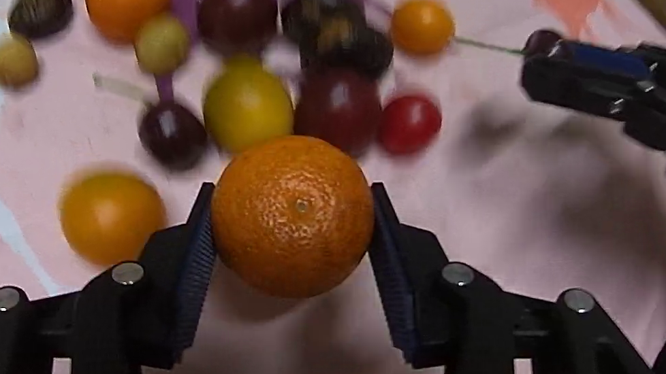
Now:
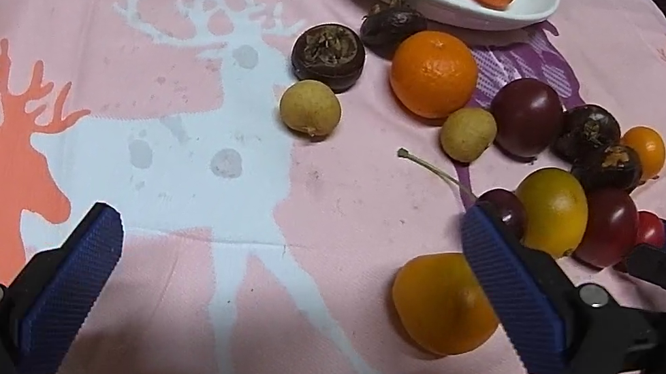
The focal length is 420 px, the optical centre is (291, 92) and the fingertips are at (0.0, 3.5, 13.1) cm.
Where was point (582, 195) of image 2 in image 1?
[283, 83]
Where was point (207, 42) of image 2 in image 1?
out of view
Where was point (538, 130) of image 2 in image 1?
[245, 23]
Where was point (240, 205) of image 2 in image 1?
out of view
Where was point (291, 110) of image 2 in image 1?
out of view
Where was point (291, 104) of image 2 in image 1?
out of view
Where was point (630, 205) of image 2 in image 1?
[362, 82]
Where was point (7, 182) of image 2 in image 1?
out of view
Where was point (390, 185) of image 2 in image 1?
[83, 111]
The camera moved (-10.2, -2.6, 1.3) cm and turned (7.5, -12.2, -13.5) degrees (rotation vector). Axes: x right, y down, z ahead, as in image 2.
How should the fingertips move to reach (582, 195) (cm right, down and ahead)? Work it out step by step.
In image 1: (283, 83)
Lens distortion: too large to triangulate
Depth by eye ≈ 14.9 cm
Right of the camera ≈ 12.9 cm
Down from the camera ≈ 4.6 cm
From the fingertips = (right, down, depth) − fingertips = (12.9, 4.6, 14.9) − (0.0, 3.5, 13.1) = (12.9, 1.1, 1.8) cm
Between the fingers? no
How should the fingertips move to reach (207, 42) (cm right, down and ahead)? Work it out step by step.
In image 1: out of view, so can't triangulate
Depth by eye ≈ 21.8 cm
Right of the camera = (x − centre x) × depth / focal length = (207 − 291) × 21.8 / 420 = -4.4 cm
Down from the camera = (y − centre y) × depth / focal length = (42 − 92) × 21.8 / 420 = -2.6 cm
From the fingertips = (right, down, depth) − fingertips = (-4.4, -2.6, 21.8) − (0.0, 3.5, 13.1) = (-4.4, -6.1, 8.7) cm
Between the fingers? no
